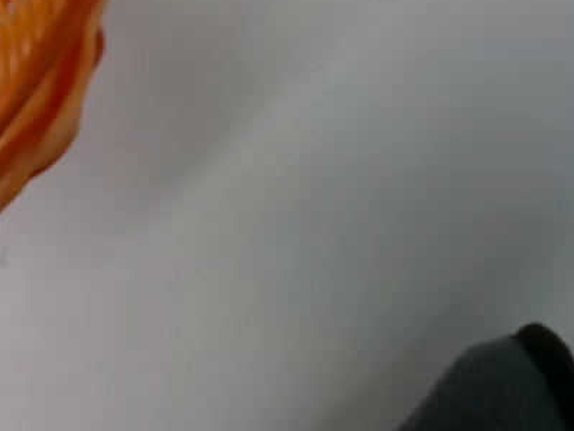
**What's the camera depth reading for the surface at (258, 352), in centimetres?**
Its depth is about 25.2 centimetres.

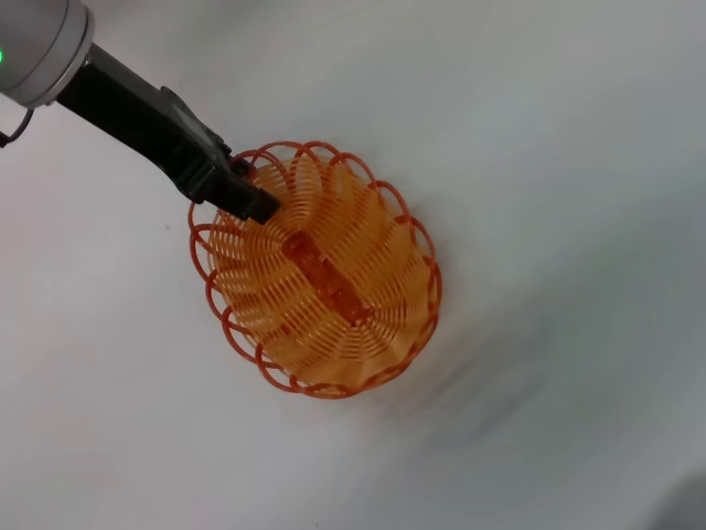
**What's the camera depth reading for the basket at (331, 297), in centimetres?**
Its depth is about 33.5 centimetres.

